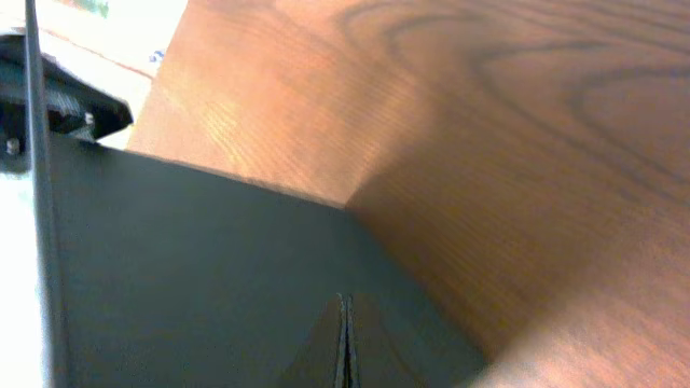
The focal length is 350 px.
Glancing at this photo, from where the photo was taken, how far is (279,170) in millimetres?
461

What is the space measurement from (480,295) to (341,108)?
25.3 cm

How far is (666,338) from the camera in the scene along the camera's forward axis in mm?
211

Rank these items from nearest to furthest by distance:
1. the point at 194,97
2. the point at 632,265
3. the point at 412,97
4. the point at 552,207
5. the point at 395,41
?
the point at 632,265, the point at 552,207, the point at 412,97, the point at 395,41, the point at 194,97

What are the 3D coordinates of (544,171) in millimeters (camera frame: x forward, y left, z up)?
(269, -157, 16)

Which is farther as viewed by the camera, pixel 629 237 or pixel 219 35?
pixel 219 35

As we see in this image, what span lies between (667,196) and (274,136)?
405mm

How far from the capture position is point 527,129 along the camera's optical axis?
28.2cm

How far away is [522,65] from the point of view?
0.966 feet

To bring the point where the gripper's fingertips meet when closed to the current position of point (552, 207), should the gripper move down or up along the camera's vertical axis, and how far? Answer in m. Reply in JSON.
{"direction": "up", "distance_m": 0.024}

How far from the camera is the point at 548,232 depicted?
10.22 inches

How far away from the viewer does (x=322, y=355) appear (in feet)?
0.204

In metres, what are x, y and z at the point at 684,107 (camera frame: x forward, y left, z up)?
(0.226, -0.223, 0.056)

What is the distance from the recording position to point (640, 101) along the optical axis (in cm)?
24.0

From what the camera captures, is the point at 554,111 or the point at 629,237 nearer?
the point at 629,237

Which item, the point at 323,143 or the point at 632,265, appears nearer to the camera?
the point at 632,265

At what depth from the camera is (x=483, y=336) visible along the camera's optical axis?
0.898ft

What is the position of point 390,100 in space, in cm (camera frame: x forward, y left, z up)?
(37.2, -5.2, 9.8)

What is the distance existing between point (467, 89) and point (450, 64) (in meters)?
0.036

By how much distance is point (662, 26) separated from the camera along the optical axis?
24.2 cm

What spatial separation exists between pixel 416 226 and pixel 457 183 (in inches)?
2.14

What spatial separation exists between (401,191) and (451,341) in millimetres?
143

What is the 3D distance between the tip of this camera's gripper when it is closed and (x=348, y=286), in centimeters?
12.9

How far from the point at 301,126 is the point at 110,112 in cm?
27.2

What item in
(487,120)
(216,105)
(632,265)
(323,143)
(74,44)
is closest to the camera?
(632,265)

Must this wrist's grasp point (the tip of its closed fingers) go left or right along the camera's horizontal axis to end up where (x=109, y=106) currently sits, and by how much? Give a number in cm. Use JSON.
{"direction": "left", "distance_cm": 13.0}

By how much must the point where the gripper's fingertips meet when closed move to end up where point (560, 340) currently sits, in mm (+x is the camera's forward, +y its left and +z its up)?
(148, -153, -69)
